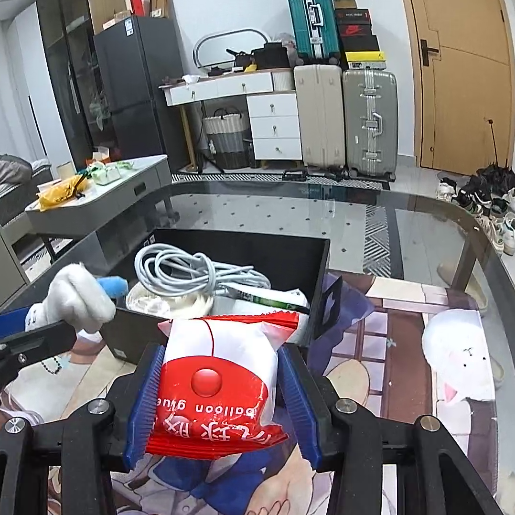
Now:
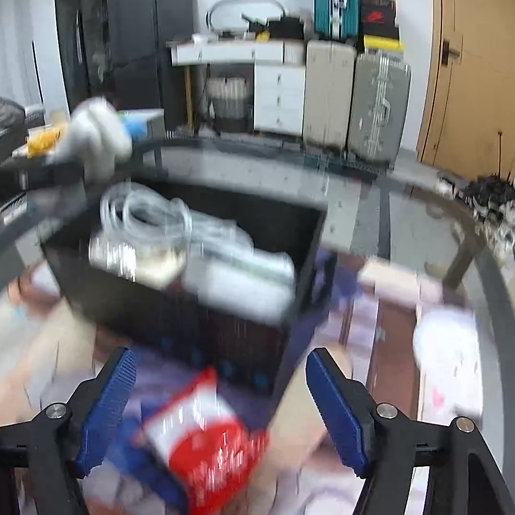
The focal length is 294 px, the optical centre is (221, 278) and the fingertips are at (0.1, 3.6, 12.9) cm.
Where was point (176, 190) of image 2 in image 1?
[196, 243]
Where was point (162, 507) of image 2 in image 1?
out of view
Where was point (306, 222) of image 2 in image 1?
[313, 256]
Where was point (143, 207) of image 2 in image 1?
[171, 263]
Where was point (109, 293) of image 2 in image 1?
[150, 337]
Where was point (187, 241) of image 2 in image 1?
[213, 289]
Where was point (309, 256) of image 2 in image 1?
[318, 285]
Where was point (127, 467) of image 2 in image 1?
[181, 485]
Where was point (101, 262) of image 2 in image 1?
[139, 310]
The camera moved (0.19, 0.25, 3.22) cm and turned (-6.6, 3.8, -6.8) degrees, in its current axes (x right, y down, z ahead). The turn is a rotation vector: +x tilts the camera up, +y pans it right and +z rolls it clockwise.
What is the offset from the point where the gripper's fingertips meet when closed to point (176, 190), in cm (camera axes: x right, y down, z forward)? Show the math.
Match in image 1: (196, 243)
Lens distortion: too large to triangulate
Estimated depth ~ 24.6 cm
Right of the camera ~ -3.9 cm
Down from the camera ~ -7.7 cm
From the fingertips = (right, down, depth) - fingertips = (-3.9, -7.7, 24.6) - (0.1, 3.6, 12.9) = (-4.0, -11.3, 11.7) cm
Between the fingers? no
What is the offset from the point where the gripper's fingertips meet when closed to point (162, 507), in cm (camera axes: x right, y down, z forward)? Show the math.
Match in image 1: out of view, so can't triangulate
Estimated depth ~ 12.7 cm
Right of the camera ~ -3.4 cm
Down from the camera ~ 13.0 cm
From the fingertips = (right, down, depth) - fingertips = (-3.4, 13.0, 12.7) - (0.1, 3.6, 12.9) = (-3.5, 9.4, -0.2) cm
Between the fingers? no
